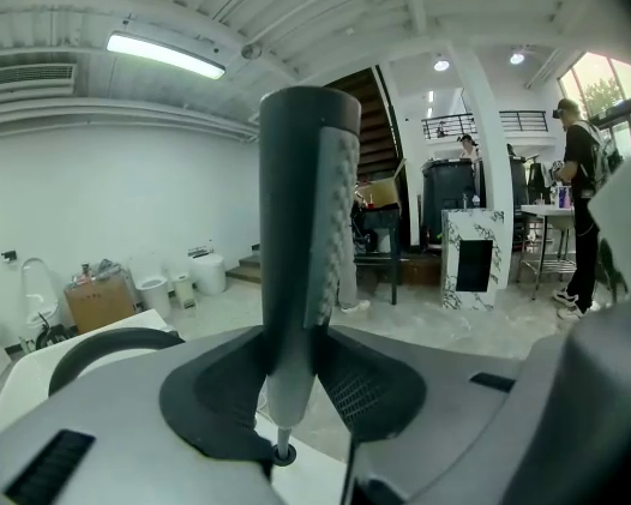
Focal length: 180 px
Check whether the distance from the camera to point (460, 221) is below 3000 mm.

yes

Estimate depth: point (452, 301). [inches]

It's 82.0 in away.

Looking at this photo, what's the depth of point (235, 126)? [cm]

Somewhere near 355.0 cm.

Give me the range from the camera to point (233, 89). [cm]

Maybe 268.0 cm.

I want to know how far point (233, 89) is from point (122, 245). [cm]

Around 383.3 cm, point to point.

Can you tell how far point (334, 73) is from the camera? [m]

Around 2.592 m.

